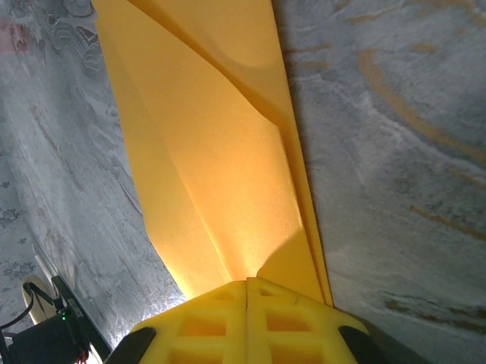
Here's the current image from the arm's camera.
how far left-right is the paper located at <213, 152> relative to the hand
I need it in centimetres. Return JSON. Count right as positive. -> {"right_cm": -1.0}
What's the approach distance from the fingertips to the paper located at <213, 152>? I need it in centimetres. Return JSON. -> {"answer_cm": 1.2}
